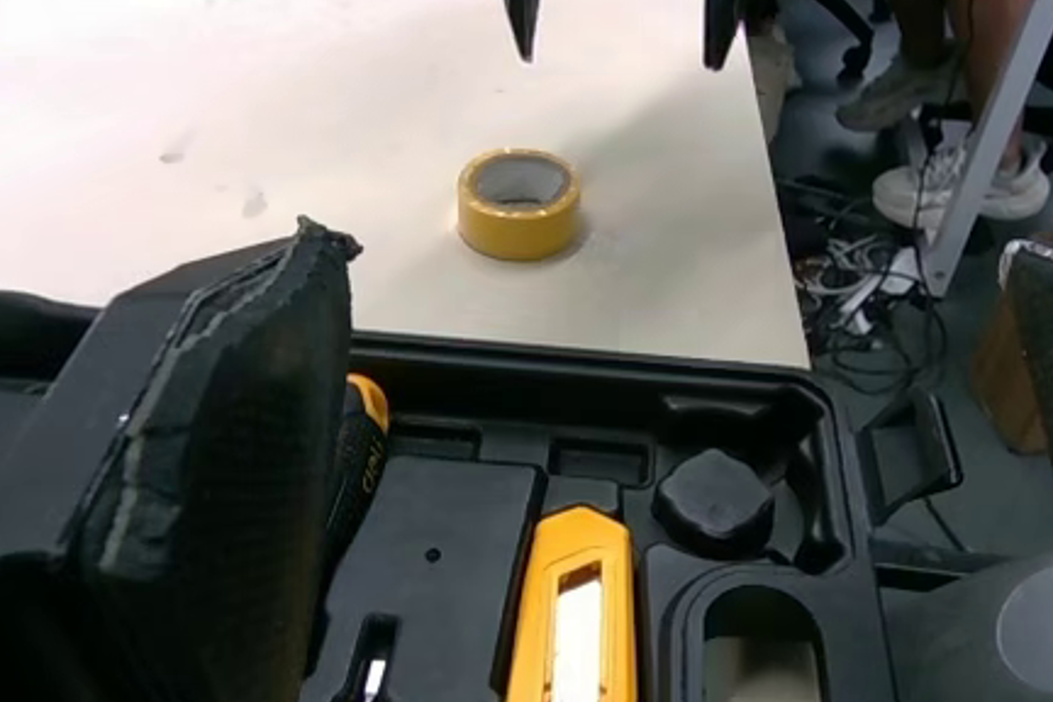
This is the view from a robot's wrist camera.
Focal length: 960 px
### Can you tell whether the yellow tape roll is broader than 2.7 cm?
Yes

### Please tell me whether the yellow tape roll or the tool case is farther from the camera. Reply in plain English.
Comparing the yellow tape roll with the tool case, the object at greater depth is the yellow tape roll.

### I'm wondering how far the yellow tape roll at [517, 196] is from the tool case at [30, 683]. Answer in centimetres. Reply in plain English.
distance from the tool case at [30, 683] to the yellow tape roll at [517, 196] is roughly 30.1 cm

